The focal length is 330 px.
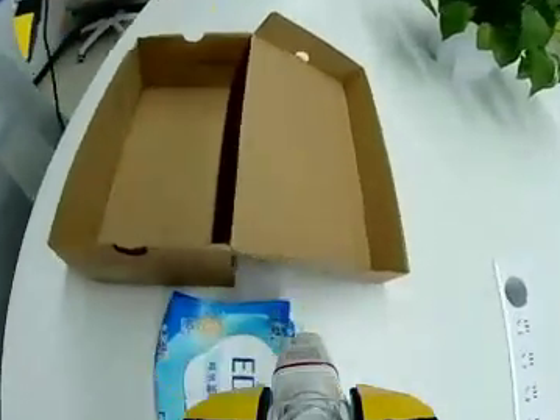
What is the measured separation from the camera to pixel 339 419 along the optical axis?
8.8cm

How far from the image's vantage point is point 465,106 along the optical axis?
0.487 m

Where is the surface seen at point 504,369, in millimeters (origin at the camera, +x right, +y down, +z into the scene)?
(245, 171, 267)

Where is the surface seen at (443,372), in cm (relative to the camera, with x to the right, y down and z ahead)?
(16.1, 15.9, 26.7)

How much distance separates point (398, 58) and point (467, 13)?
0.175m

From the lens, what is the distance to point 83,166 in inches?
10.76

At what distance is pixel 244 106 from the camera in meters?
0.298

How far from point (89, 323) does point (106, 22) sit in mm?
2289

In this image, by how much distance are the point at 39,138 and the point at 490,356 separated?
632mm

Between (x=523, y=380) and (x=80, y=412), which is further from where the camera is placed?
(x=523, y=380)

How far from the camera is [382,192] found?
12.82 inches

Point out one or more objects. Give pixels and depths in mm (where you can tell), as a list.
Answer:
- blue soft wipes pack (219, 359): 231 mm
- clear plastic bottle (309, 398)
- socket strip (520, 344): 282 mm
- brown cardboard shoe box (231, 156)

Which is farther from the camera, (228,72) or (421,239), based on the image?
(228,72)

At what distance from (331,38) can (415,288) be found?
46.6cm

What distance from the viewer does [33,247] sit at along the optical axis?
30.1 cm

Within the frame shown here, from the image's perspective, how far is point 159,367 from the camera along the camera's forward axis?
22.8 cm

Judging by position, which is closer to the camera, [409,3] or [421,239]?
[421,239]

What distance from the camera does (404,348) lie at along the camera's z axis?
0.279 metres
